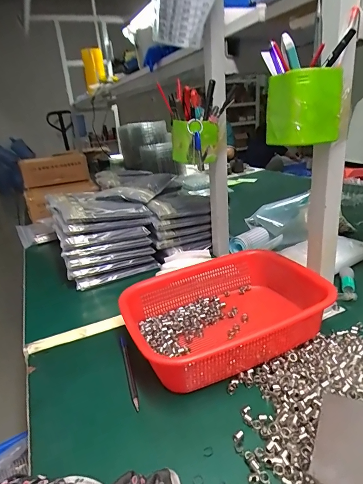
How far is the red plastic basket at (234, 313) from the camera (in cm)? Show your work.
Endpoints: (138, 350), (327, 280)
True size ≈ 30.2 cm
Size in pixels = √((327 - 138)² + (350 - 280)²) = 202 px
Focal length ≈ 330 px
Distance = focal length · true size / size in pixels = 330 · 30.2 / 202 = 49.3 cm
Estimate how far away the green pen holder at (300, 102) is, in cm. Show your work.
Endpoints: (304, 67), (304, 145)
True size ≈ 9.6 cm
Size in pixels = 145 - 67 = 78 px
Distance = focal length · true size / size in pixels = 330 · 9.6 / 78 = 40.6 cm
